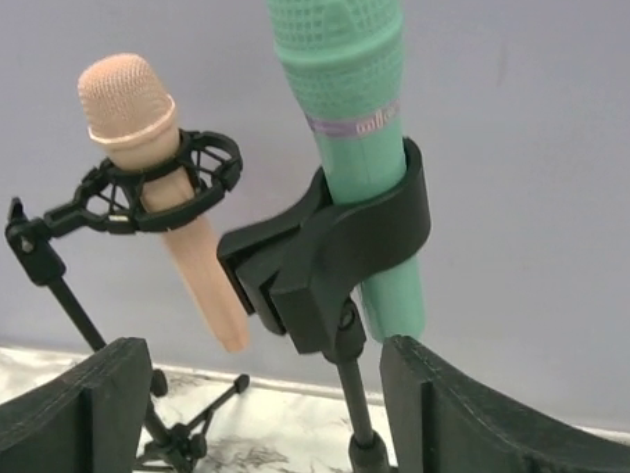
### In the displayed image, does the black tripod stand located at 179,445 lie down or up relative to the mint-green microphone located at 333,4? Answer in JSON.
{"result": "down"}

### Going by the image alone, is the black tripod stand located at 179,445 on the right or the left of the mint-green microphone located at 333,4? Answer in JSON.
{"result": "left"}

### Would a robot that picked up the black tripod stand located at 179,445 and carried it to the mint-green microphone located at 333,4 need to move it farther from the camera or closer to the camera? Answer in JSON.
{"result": "closer"}

